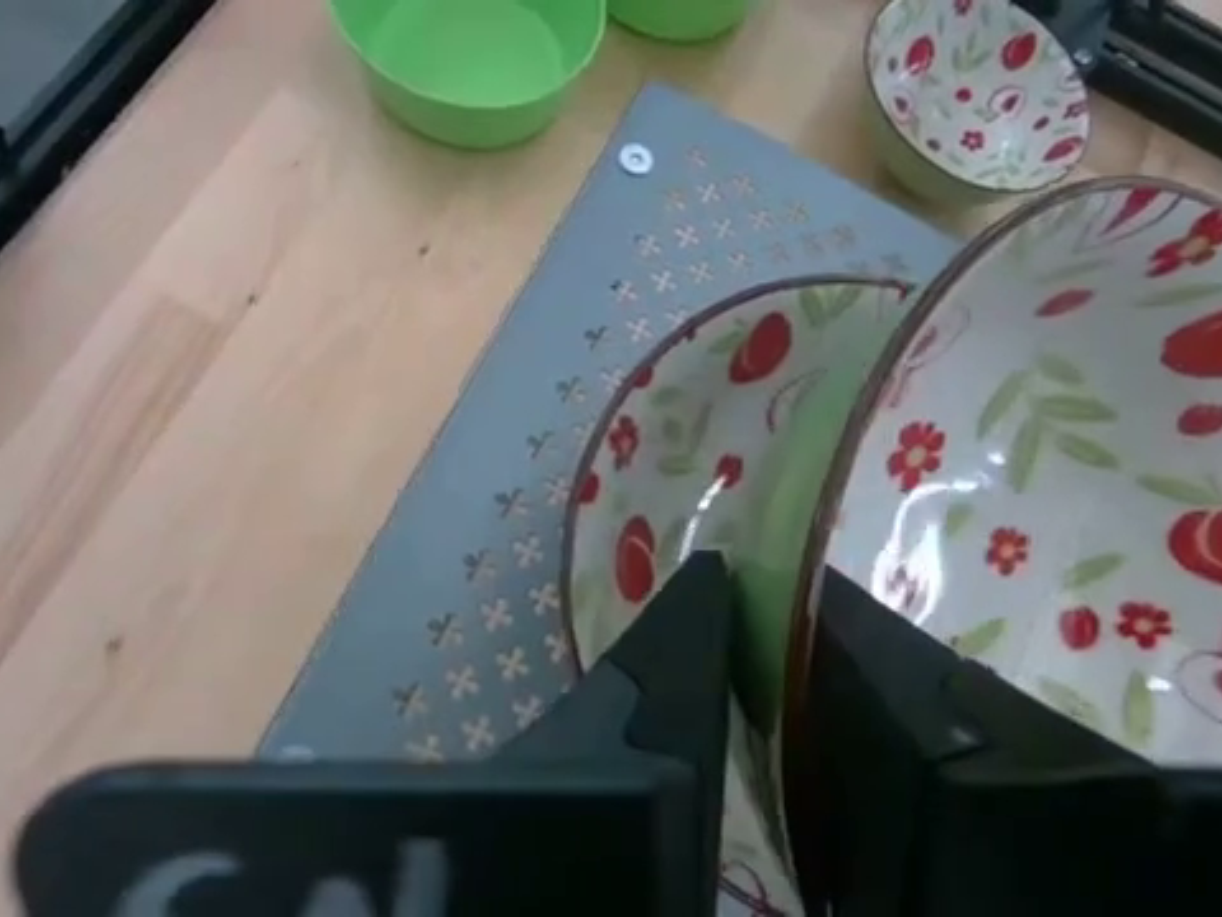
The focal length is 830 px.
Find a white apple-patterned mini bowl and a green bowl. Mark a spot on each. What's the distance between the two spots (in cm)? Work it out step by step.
White apple-patterned mini bowl: at (981, 128), depth: about 46.5 cm
Green bowl: at (472, 62), depth: about 42.9 cm
Gap in the image plane: about 28.0 cm
Depth gap = 46.5 - 42.9 = 3.6 cm
Distance = sqrt(gap in the image plane^2 + depth gap^2) = sqrt(28.0^2 + 3.6^2) = 28.2 cm
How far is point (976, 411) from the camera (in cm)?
14.2
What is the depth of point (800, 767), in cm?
8.2
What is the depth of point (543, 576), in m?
0.210
